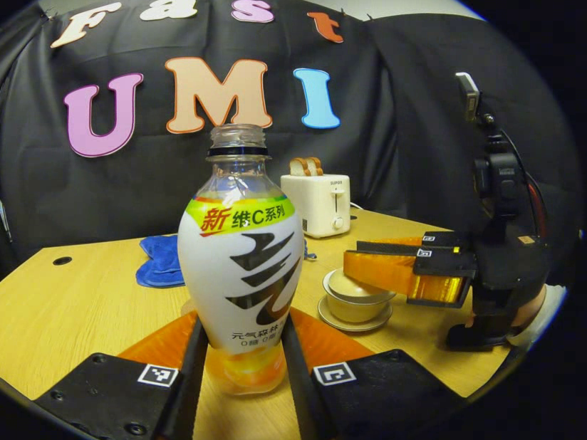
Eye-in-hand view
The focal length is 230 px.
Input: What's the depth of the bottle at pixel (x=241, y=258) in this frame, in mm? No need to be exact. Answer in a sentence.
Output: It's roughly 79 mm from the lens.
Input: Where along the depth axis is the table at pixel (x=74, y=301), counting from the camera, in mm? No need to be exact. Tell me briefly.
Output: 214 mm.
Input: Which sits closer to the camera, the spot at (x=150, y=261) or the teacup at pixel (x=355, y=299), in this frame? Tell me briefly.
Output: Looks like the teacup at pixel (x=355, y=299).
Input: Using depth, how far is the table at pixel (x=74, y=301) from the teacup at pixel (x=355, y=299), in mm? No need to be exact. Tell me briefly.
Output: Around 409 mm, point to point.
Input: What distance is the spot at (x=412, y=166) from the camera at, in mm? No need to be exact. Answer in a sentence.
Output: It's roughly 871 mm from the lens.
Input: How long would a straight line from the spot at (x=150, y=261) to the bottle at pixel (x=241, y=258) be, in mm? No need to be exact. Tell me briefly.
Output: 409 mm or so.
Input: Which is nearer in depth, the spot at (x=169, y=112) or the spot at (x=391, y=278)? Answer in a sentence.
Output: The closer one is the spot at (x=391, y=278).
